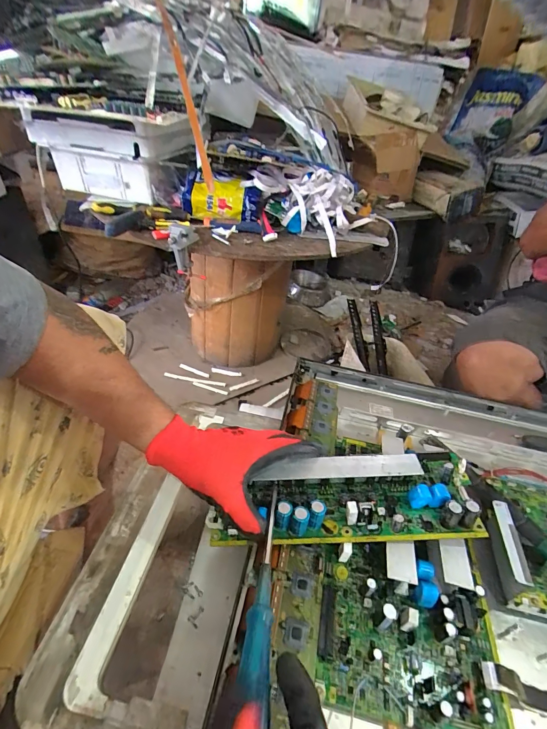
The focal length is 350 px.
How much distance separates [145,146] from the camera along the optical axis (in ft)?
2.214

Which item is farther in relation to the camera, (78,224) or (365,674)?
(78,224)

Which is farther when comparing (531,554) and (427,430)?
(427,430)

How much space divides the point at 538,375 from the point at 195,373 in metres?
0.827

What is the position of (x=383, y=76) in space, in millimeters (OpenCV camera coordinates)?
(586, -1530, 1866)

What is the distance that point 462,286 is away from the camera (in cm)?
167.2

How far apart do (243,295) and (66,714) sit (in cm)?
81.3

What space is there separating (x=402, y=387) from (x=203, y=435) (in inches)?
15.70

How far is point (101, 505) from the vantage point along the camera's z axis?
599 mm

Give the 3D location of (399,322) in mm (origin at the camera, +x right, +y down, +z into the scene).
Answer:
(525, -173, 1462)

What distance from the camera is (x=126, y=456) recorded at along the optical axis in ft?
2.872

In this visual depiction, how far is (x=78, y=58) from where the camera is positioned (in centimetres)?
61.7

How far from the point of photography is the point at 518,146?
1.782 metres

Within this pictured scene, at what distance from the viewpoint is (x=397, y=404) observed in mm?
632

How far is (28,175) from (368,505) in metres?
1.303

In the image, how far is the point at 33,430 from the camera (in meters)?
0.379

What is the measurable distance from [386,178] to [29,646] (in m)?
1.770

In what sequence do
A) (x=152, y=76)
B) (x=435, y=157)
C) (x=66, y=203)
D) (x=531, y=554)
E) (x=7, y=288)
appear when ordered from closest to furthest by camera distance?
(x=7, y=288) → (x=531, y=554) → (x=152, y=76) → (x=66, y=203) → (x=435, y=157)

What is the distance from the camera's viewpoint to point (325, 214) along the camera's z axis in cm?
70.3

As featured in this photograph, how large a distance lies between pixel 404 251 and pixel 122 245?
1.212 meters

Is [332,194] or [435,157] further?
[435,157]

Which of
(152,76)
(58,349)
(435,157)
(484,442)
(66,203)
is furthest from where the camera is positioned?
(435,157)

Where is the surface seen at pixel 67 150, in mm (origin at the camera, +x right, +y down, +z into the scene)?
(-431, -448, 734)
